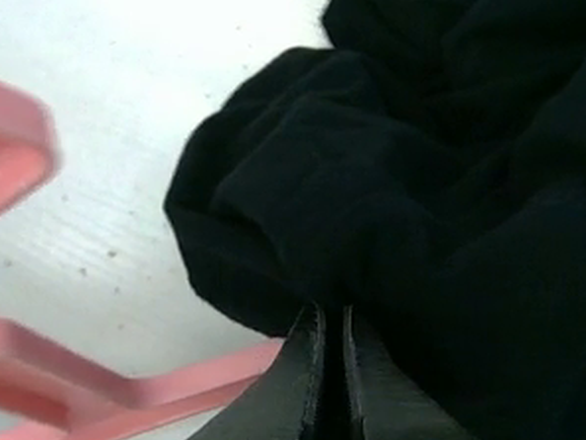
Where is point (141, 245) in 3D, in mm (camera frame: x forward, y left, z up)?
(343, 65, -11)

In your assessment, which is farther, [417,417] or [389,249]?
[389,249]

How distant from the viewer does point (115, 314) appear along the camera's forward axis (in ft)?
1.136

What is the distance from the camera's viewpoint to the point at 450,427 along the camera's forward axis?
3.50 inches

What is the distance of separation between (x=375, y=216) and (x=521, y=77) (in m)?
0.122

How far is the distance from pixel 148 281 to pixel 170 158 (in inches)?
2.12

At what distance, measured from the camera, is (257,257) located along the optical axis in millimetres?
171

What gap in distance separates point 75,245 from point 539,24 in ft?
0.711

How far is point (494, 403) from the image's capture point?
147mm

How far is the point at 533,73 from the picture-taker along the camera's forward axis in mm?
249

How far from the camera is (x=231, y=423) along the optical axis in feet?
0.303

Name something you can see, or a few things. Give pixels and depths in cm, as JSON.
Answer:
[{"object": "black cloth", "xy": [332, 316], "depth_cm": 14.5}]

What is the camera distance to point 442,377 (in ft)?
0.484

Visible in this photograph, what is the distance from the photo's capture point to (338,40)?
0.300 m

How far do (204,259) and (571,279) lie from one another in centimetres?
8.1

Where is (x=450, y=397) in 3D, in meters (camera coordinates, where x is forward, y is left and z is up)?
(0.147, -0.030, -0.034)

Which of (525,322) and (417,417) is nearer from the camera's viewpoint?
(417,417)

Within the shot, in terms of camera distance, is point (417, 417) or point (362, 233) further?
point (362, 233)
